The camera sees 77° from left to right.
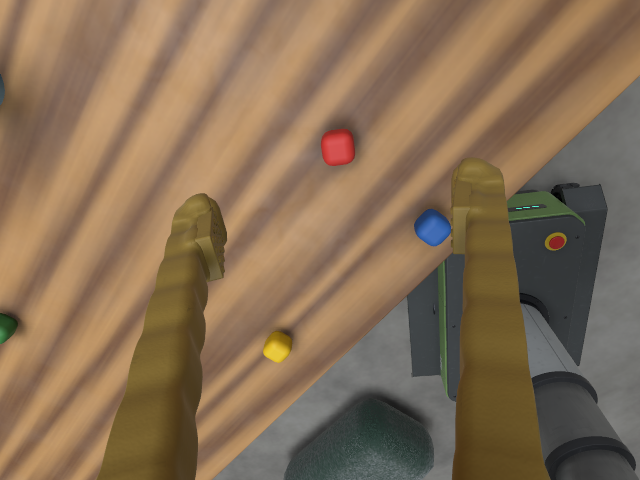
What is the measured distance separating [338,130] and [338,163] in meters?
0.026

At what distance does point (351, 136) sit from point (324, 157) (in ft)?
0.086

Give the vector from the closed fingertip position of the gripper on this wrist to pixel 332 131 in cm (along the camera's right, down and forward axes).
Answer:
(0.4, -6.9, 13.9)

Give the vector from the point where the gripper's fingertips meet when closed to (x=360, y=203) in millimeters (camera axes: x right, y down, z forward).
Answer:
(30, -16, 181)

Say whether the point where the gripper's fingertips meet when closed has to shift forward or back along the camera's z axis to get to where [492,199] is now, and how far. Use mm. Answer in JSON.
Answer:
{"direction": "back", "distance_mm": 40}

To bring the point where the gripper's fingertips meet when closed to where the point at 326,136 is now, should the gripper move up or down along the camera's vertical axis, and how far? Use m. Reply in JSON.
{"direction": "up", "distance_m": 0.063}

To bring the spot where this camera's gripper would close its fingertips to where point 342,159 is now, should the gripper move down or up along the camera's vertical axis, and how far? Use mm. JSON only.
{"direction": "up", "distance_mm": 46}

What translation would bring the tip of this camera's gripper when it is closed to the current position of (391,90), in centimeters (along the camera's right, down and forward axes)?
(4.9, -9.9, 13.5)

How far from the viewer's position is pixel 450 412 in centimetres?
157.2

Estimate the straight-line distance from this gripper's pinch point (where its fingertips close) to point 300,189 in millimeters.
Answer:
181

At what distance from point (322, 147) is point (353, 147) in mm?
24

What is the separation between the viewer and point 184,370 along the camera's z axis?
0.088 meters

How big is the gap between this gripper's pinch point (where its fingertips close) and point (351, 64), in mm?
174

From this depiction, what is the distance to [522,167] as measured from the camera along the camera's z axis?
1.083 ft

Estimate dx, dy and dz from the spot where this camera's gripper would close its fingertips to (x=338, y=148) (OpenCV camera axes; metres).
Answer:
(0.008, -0.054, 0.132)

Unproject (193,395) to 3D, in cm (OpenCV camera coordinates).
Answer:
(-2.8, 3.5, 9.0)

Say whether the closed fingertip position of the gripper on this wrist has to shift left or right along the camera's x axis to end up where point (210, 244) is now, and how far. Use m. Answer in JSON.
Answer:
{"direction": "left", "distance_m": 0.045}

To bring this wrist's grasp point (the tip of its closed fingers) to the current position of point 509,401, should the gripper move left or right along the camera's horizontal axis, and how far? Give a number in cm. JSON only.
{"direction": "right", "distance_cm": 2.5}

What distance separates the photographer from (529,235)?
93.7 cm

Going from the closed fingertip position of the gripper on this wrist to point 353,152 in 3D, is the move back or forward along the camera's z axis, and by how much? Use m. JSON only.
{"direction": "forward", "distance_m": 0.137}
